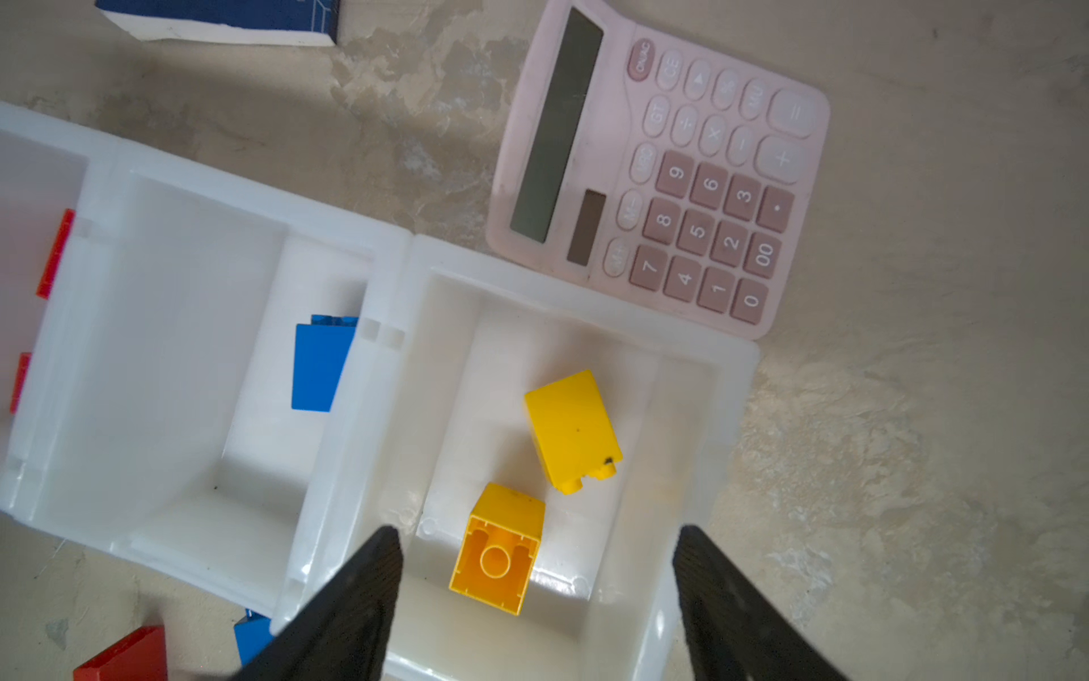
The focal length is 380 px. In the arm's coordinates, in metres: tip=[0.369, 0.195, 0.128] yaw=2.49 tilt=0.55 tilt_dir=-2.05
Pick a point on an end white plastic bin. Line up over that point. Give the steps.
End white plastic bin: at (168, 464)
Going straight down, the gripper lands at: (553, 471)
Error right in the image ≈ -0.191 m
Error up in the image ≈ -0.001 m
Image right, in the arm's axes = (cos(yaw), sin(yaw)) = (cos(2.49), sin(2.49)) = (-0.795, 0.606)
Image up, in the arm's axes = (-sin(yaw), cos(yaw)) = (-0.606, -0.795)
Move = error right × image right + error up × image up = -0.191 × (-0.795, 0.606) + (-0.001) × (-0.606, -0.795) = (0.152, -0.115) m
Goal = tip + move = (0.369, 0.195) + (0.152, -0.115) = (0.521, 0.080) m
Length of the move = √(0.152² + (-0.115)²) = 0.191 m
Lined up before the move (within 0.02 m)? 0.191 ≥ 0.02, so no
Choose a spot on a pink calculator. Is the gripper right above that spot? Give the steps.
Pink calculator: at (655, 171)
Going straight down, the gripper lands at: (553, 471)
Error right in the image ≈ 0.049 m
Error up in the image ≈ 0.128 m
Image right, in the arm's axes = (cos(yaw), sin(yaw)) = (cos(2.49), sin(2.49)) = (-0.795, 0.606)
Image up, in the arm's axes = (-sin(yaw), cos(yaw)) = (-0.606, -0.795)
Move = error right × image right + error up × image up = 0.049 × (-0.795, 0.606) + 0.128 × (-0.606, -0.795) = (-0.117, -0.072) m
Goal = tip + move = (0.369, 0.195) + (-0.117, -0.072) = (0.252, 0.123) m
Length of the move = √((-0.117)² + (-0.072)²) = 0.137 m
Lined up (within 0.02 m)? 0.137 ≥ 0.02, so no
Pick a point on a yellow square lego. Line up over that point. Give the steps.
Yellow square lego: at (569, 417)
Going straight down, the gripper lands at: (553, 471)
Error right in the image ≈ 0.007 m
Error up in the image ≈ 0.022 m
Image right, in the arm's axes = (cos(yaw), sin(yaw)) = (cos(2.49), sin(2.49)) = (-0.795, 0.606)
Image up, in the arm's axes = (-sin(yaw), cos(yaw)) = (-0.606, -0.795)
Move = error right × image right + error up × image up = 0.007 × (-0.795, 0.606) + 0.022 × (-0.606, -0.795) = (-0.019, -0.013) m
Goal = tip + move = (0.369, 0.195) + (-0.019, -0.013) = (0.350, 0.182) m
Length of the move = √((-0.019)² + (-0.013)²) = 0.023 m
Lined up before the move (within 0.02 m)? 0.023 ≥ 0.02, so no
